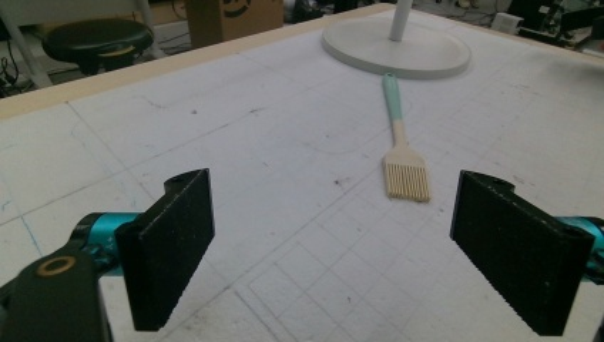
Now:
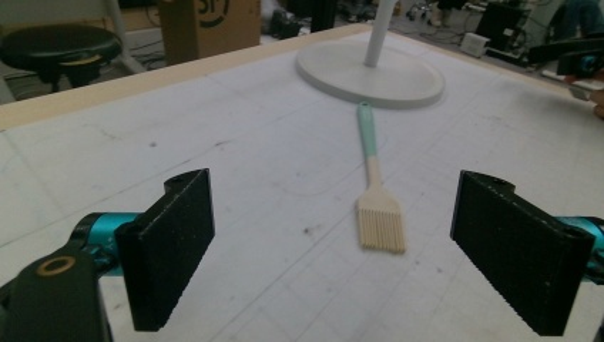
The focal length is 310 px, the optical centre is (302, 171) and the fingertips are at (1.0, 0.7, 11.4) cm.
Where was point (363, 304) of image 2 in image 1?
[391, 241]
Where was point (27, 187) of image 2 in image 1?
[92, 146]
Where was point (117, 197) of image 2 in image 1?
[167, 154]
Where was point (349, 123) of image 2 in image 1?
[375, 92]
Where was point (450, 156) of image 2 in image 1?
[476, 120]
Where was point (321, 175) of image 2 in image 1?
[349, 137]
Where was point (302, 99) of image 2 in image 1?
[330, 71]
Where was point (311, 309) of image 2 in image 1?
[343, 244]
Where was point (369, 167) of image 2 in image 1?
[394, 130]
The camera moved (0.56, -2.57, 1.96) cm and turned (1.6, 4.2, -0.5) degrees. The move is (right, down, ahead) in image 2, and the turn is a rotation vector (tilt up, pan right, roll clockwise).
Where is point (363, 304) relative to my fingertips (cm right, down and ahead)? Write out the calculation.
Match in image 1: (391, 241)
Lens distortion: small
With the camera's turn undone = (391, 241) rotated by (-1.6, -4.2, 0.5) degrees = (367, 249)
Shift in y = 249 - 304 = -55 px
Pixels from centre = 249 - 171 = 78 px
Depth = (focal length · move down - pixels from centre · move ahead) / shift = (310 · (-2.57) - 78 · 1.96) / (-55) = (-796.7 - 152.88) / (-55) = -949.58 / (-55) = 17.3 cm
Right of the camera = (x - centre x) · depth / focal length = (363 - 302) · 17.3 / 310 = 3.4 cm
Down from the camera = (y - centre y) · depth / focal length = (304 - 171) · 17.3 / 310 = 7.4 cm
Offset = (right, down, depth) - fingertips = (3.4, 7.4, 17.3) - (1.0, 0.7, 11.4) = (2.4, 6.7, 5.9) cm
If I closed now, would that point be between the fingertips? no
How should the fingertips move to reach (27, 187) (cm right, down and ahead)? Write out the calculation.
Match in image 1: (92, 146)
Lens distortion: small
With the camera's turn undone = (92, 146) rotated by (-1.6, -4.2, 0.5) degrees = (58, 152)
Shift in y = 152 - 187 = -35 px
Pixels from centre = 152 - 171 = -19 px
Depth = (focal length · move down - pixels from centre · move ahead) / shift = (310 · (-2.57) - (-19) · 1.96) / (-35) = (-796.7 - (-37.24)) / (-35) = -759.46 / (-35) = 21.7 cm
Right of the camera ≈ -19.4 cm
Down from the camera ≈ 1.1 cm
Offset = (right, down, depth) - fingertips = (-19.4, 1.1, 21.7) - (1.0, 0.7, 11.4) = (-20.4, 0.4, 10.3) cm
If I closed now, would that point be between the fingertips? no
